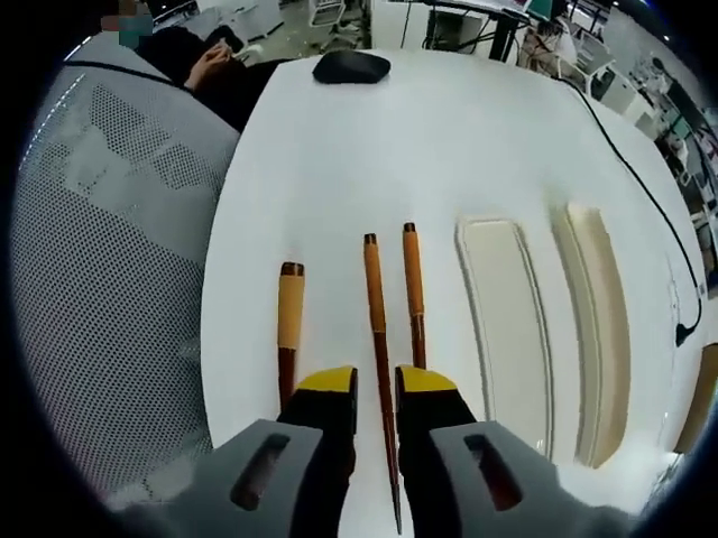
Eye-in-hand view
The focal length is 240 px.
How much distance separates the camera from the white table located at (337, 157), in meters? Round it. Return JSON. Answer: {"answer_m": 0.19}
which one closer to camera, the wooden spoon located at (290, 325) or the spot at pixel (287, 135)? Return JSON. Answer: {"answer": "wooden spoon located at (290, 325)"}
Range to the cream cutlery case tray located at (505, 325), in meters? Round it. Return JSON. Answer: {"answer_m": 0.14}
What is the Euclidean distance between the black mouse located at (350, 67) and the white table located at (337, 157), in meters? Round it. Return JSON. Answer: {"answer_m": 0.15}
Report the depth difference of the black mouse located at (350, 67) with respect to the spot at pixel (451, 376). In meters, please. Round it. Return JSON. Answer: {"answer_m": 0.09}
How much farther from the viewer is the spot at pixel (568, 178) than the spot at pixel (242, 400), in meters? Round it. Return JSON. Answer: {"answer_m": 0.05}
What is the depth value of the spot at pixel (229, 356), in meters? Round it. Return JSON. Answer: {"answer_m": 0.14}
